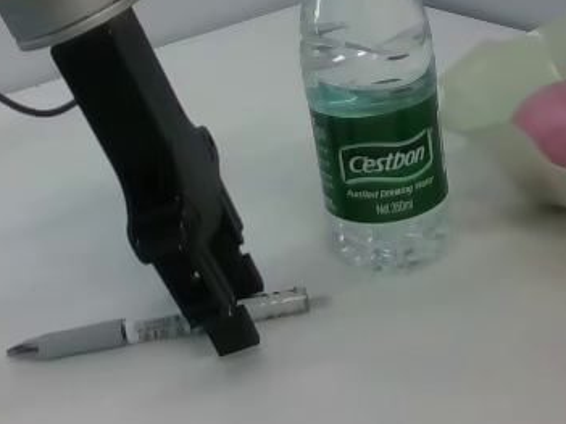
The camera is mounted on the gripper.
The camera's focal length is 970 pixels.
### please estimate depth for the spot at (423, 366)
(in cm) Answer in JSON.
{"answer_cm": 40}

### camera to the pen seen at (149, 329) distance pls
(in cm) Answer in JSON.
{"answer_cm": 44}

### How much distance separates the camera from the spot at (336, 366) (cm)? Answer in JSON.
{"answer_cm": 41}

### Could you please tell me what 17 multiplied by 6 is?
It is 102

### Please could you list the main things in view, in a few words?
Gripper, pen, water bottle, pale green and pink object

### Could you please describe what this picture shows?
A black robotic gripper reaches over a pen on a white surface, with a green-labelled water bottle and a blurry pale green and pink object nearby.

### How far apart, point to point, are the spot at (381, 307) and the pen seen at (149, 329) (cm)? Answer in JSON.
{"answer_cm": 11}

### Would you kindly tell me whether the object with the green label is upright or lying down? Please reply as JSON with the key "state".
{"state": "upright"}

